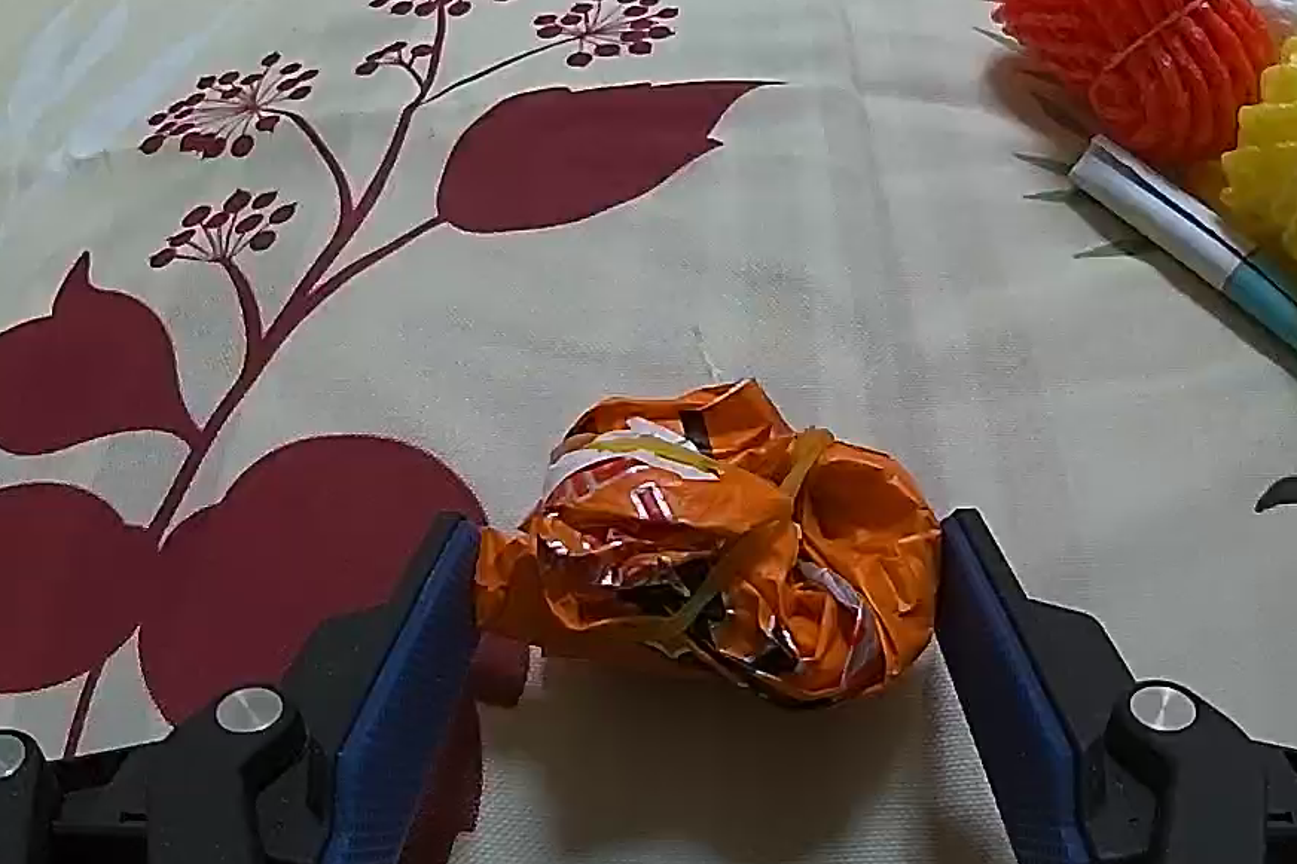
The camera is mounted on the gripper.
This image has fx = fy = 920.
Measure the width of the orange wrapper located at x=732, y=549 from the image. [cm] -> ~4.8 centimetres
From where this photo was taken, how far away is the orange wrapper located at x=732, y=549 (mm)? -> ~99 millimetres
